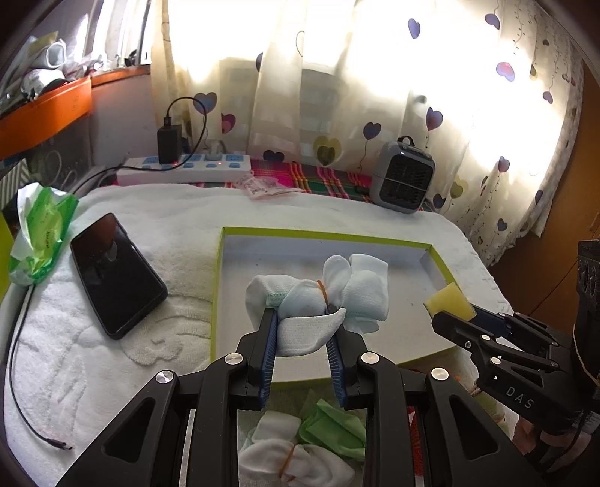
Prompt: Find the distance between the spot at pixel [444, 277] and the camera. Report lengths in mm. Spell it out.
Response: Two hundred sixty-four millimetres

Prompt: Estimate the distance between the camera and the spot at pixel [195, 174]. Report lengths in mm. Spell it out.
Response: Three hundred forty-three millimetres

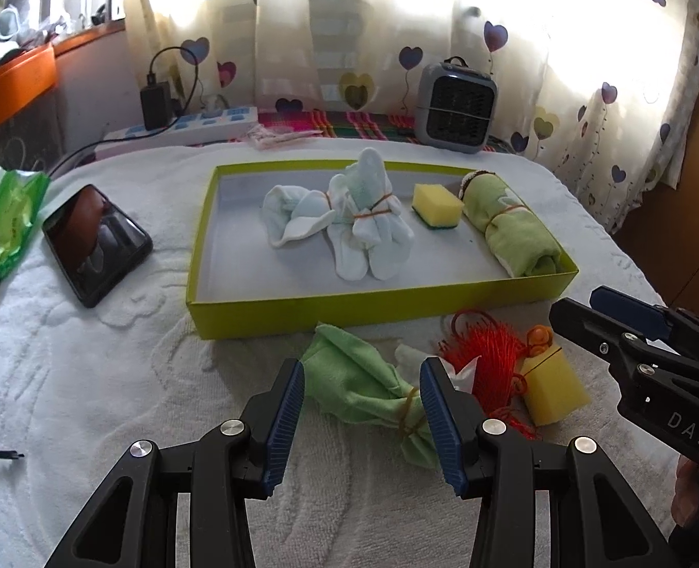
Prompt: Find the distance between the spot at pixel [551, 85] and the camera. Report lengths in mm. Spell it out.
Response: Four hundred seventy-one millimetres

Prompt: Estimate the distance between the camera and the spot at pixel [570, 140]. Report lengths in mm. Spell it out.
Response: Five hundred seventy-five millimetres

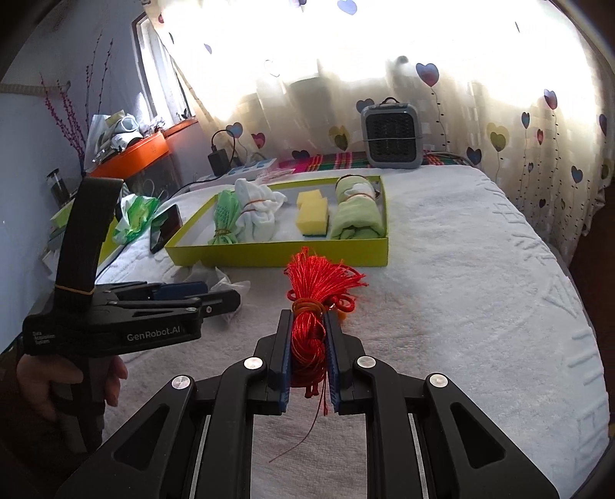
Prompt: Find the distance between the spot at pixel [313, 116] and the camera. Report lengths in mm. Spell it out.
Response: Five hundred twenty millimetres

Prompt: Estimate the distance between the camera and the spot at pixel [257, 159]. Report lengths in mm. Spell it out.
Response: Six hundred millimetres

